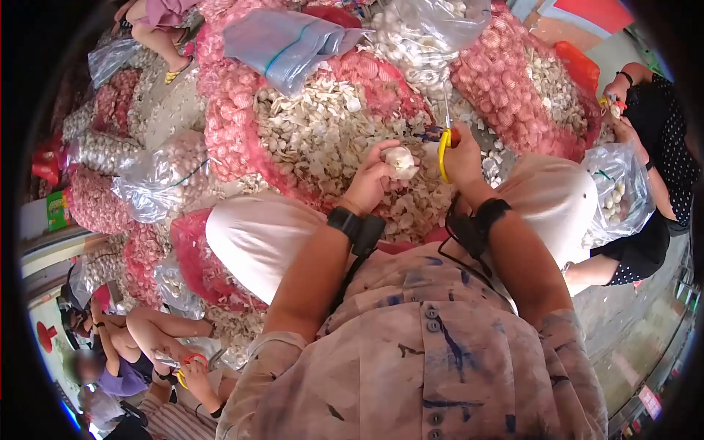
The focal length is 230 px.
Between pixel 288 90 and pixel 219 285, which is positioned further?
pixel 219 285

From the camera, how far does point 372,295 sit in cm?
29.3

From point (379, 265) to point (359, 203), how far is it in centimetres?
10.7

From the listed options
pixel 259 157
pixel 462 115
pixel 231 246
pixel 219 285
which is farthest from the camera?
pixel 219 285

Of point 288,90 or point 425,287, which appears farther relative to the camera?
point 288,90

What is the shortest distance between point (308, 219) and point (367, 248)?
0.475 ft

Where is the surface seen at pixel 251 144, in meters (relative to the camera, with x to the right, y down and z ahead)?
(-0.324, -0.258, 0.550)

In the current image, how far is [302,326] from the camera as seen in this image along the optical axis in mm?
292

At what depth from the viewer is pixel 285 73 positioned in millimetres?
401

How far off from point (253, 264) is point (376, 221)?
0.219 meters

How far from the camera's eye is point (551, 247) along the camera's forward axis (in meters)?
0.273

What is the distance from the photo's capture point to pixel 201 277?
82.5 centimetres

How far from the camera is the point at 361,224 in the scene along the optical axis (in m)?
0.370

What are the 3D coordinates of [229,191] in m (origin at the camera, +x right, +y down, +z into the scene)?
(-0.561, -0.178, 0.804)

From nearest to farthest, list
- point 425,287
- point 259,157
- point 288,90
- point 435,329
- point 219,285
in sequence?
point 435,329 < point 425,287 < point 288,90 < point 259,157 < point 219,285

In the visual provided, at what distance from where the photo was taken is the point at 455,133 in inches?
14.86

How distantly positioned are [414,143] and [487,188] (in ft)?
1.089

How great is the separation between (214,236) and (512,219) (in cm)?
49.8

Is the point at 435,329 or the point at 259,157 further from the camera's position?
the point at 259,157

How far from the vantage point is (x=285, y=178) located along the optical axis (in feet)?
2.169

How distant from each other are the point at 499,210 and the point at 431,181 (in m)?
0.340

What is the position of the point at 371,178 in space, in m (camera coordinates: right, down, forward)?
(0.010, -0.089, 0.354)

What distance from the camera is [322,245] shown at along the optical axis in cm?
35.0
